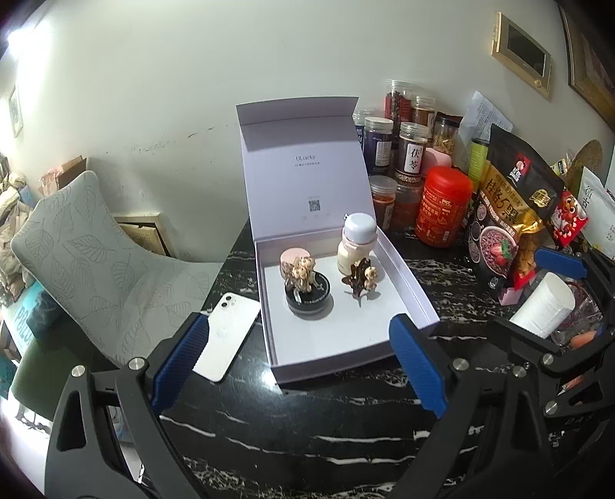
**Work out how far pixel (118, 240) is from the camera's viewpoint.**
That's 0.680m.

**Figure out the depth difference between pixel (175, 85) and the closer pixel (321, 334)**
That's about 0.155m.

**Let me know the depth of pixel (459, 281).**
Close to 0.374m.

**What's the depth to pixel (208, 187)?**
Depth: 0.686m.

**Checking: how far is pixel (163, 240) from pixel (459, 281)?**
That's roughly 1.001m.

